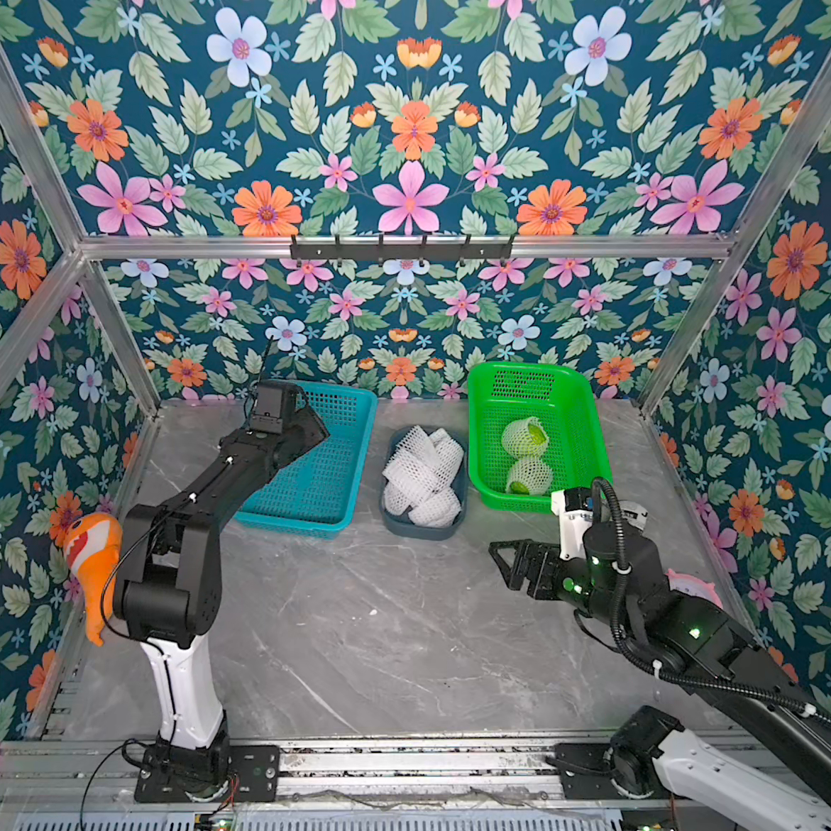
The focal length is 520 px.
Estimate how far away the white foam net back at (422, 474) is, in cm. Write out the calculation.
Opposite edges: (420, 521), (423, 426)
True span: about 19.9 cm
Span in pixels = sqrt((423 - 420)^2 + (521 - 426)^2) = 95 px
Depth = focal length * true span / span in pixels = 520 * 19.9 / 95 = 108.9 cm
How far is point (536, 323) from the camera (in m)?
1.10
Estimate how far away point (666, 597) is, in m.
0.55
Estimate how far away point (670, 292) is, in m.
1.04
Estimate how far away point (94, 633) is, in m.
0.87
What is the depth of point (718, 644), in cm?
49.7
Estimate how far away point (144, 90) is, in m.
0.77
